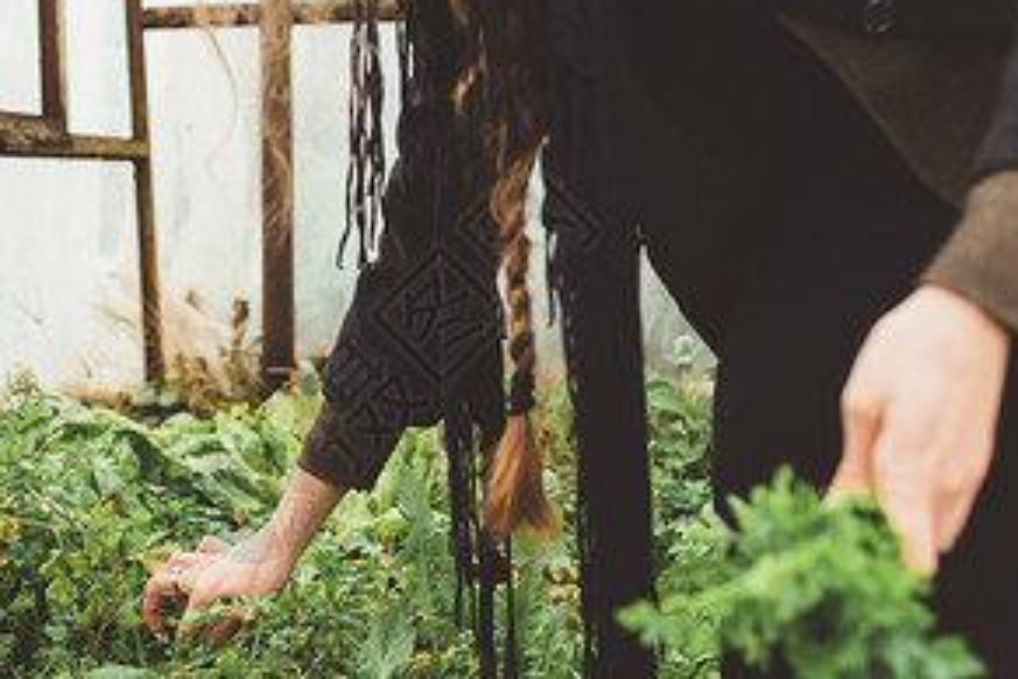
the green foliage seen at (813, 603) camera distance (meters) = 1.13
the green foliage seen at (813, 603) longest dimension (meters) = 0.20
